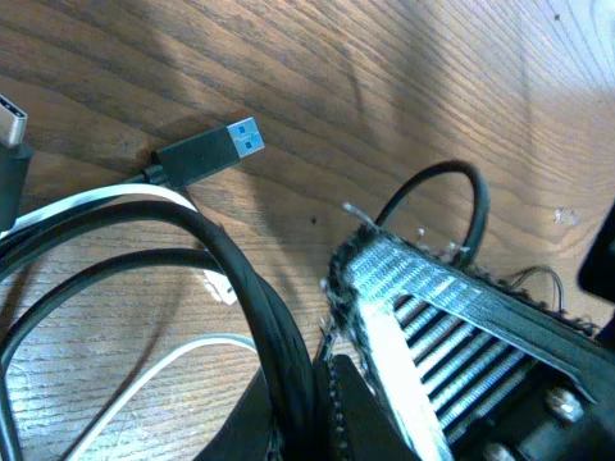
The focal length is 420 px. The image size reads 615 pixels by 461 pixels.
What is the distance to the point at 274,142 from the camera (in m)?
0.173

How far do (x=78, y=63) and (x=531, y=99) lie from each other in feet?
1.140

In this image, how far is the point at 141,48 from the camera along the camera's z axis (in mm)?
131

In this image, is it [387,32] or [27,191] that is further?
[387,32]

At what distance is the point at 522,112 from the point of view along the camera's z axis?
340 mm

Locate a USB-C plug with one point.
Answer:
(0, 122)

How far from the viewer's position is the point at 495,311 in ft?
0.331

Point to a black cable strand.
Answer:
(262,301)

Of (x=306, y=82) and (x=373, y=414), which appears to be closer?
(x=373, y=414)

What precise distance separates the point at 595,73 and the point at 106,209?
53.4 cm

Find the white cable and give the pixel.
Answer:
(91, 196)

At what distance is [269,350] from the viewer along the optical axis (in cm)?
7.8

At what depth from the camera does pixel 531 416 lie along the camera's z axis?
104 mm

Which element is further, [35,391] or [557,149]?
[557,149]

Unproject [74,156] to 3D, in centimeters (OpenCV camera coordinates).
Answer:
(-6.9, -2.2, 12.4)

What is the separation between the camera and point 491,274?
35.0 cm

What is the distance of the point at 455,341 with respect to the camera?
109 mm

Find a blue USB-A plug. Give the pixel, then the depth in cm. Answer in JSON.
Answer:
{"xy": [210, 146], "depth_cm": 14.9}

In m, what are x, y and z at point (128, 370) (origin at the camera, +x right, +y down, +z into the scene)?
(-0.063, 0.049, 0.145)

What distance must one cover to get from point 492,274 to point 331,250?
205 millimetres

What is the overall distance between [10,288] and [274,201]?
0.319ft
